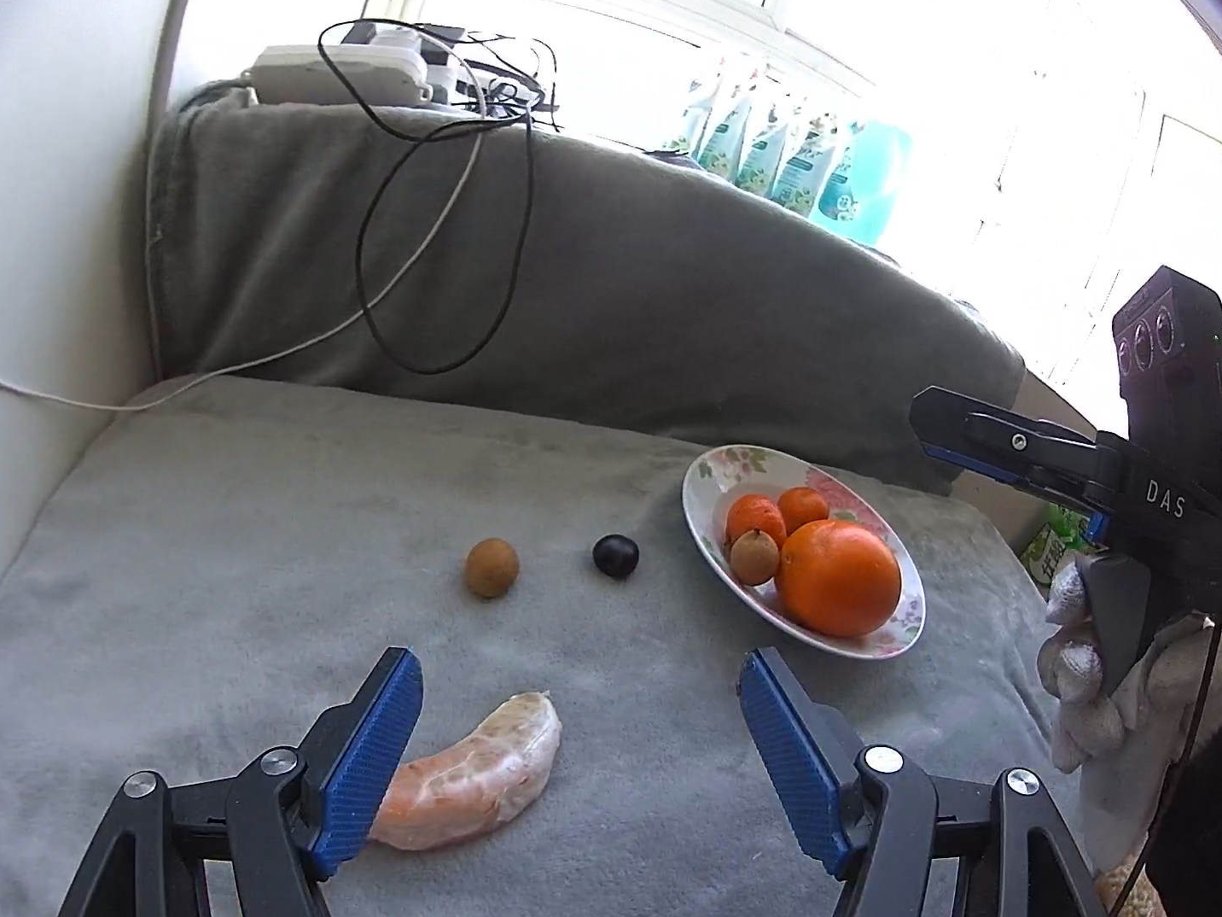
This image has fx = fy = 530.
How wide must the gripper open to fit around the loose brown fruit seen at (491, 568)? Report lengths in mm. It measures about 25 millimeters.
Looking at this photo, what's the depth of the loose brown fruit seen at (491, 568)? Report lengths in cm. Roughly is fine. Approximately 24 centimeters.
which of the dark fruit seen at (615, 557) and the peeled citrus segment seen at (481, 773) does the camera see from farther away The dark fruit lies farther out.
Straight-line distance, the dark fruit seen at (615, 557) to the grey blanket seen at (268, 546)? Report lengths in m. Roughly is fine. It comes to 0.18 meters.
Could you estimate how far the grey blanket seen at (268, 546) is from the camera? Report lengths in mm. 222 millimeters or so.
